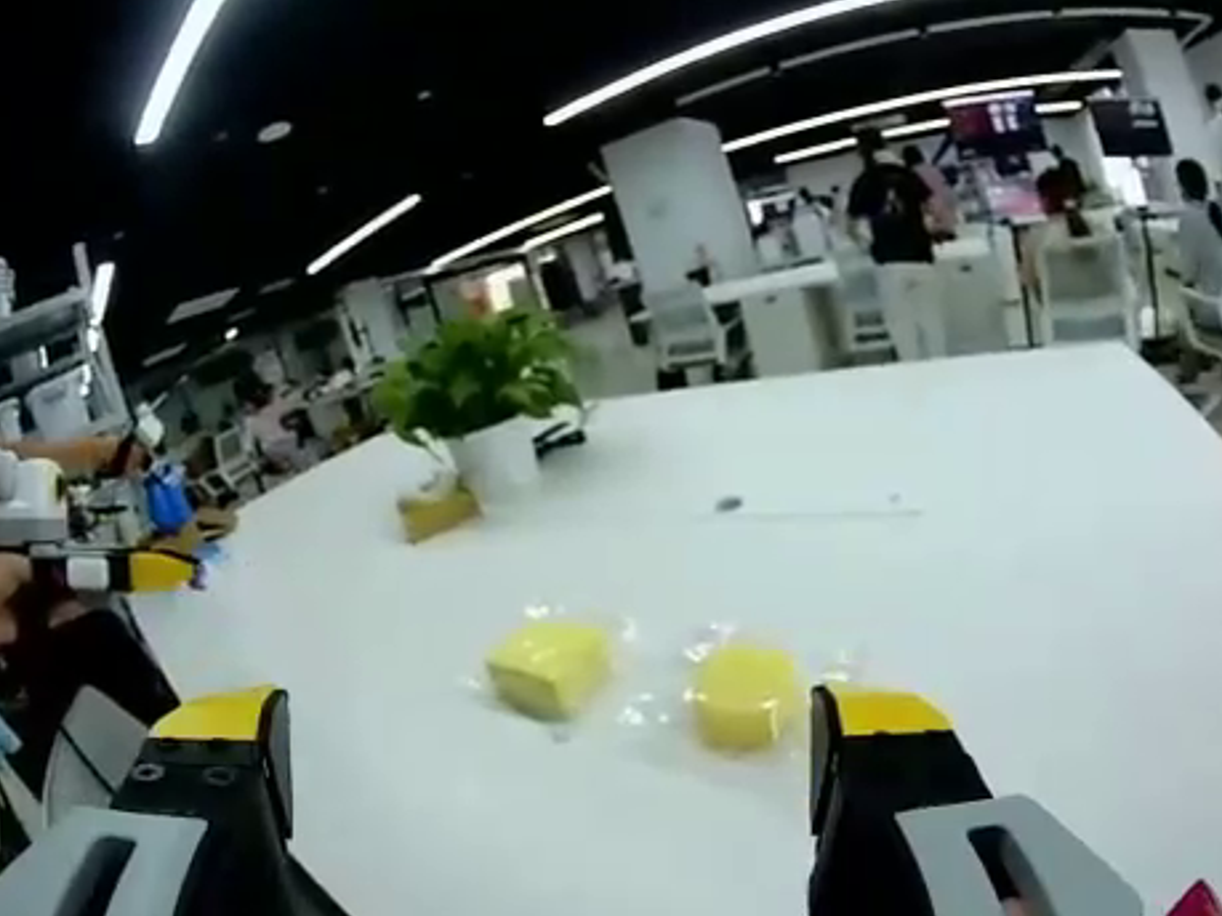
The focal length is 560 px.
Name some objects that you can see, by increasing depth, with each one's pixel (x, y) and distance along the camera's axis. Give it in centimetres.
yellow wrapped sponge: [744, 696], 32.6 cm
yellow wrapped sponge: [547, 669], 42.1 cm
green potted plant: [472, 387], 89.1 cm
yellow box: [424, 515], 89.9 cm
white office chair: [855, 296], 275.9 cm
white office chair: [685, 328], 351.6 cm
white office chair: [235, 464], 511.5 cm

